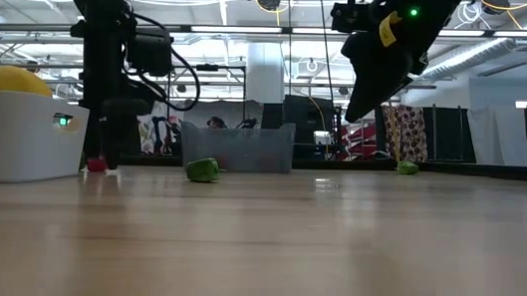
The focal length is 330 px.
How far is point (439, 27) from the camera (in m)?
0.332
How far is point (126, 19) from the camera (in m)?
0.491
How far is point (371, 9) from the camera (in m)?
0.357
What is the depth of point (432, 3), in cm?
32.0
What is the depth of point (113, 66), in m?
0.488
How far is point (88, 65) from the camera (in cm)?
48.1
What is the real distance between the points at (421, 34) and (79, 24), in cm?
44.6
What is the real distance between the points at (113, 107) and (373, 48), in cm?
30.9
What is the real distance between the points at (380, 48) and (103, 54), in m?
0.374
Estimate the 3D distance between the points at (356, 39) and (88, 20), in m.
0.409
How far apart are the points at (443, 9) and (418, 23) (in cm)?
2.4
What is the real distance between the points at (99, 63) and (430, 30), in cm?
42.3
